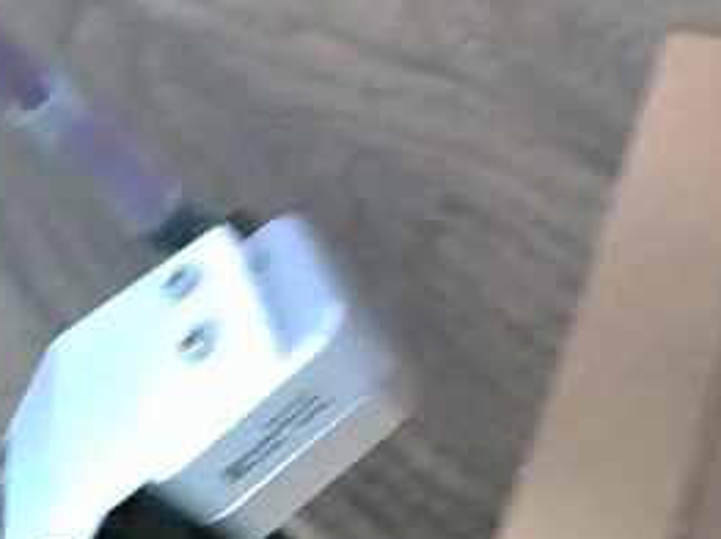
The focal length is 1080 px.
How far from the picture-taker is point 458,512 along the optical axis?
323 millimetres

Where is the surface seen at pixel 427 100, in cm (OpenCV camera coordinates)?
(2.4, -6.0, 37.6)

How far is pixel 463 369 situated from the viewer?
1.106 ft

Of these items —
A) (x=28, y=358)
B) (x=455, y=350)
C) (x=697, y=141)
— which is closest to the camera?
(x=697, y=141)

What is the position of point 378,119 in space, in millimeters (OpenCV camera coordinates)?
(7, -53, 381)

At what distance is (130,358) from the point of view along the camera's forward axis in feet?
0.609

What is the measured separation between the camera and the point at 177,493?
7.01 inches

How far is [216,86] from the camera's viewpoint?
41.4 cm

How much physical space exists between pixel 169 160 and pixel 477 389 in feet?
0.501

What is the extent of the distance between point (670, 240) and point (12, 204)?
1.023 feet

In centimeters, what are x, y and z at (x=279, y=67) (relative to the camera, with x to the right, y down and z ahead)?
(-3.0, -7.6, 40.6)

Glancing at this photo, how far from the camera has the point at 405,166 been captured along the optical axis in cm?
37.0

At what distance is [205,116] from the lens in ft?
1.348

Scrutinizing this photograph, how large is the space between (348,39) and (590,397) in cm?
24.8

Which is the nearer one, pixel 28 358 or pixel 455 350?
pixel 455 350

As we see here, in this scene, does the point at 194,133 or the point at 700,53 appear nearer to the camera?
the point at 700,53

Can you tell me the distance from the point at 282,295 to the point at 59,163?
0.276 meters

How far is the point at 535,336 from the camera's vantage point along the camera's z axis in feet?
1.088

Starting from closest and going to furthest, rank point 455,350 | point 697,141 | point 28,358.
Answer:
point 697,141 → point 455,350 → point 28,358

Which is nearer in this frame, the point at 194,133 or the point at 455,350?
the point at 455,350

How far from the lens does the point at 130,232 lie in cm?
40.5

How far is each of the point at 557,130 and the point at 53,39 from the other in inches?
8.74

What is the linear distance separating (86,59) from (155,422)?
0.983 ft
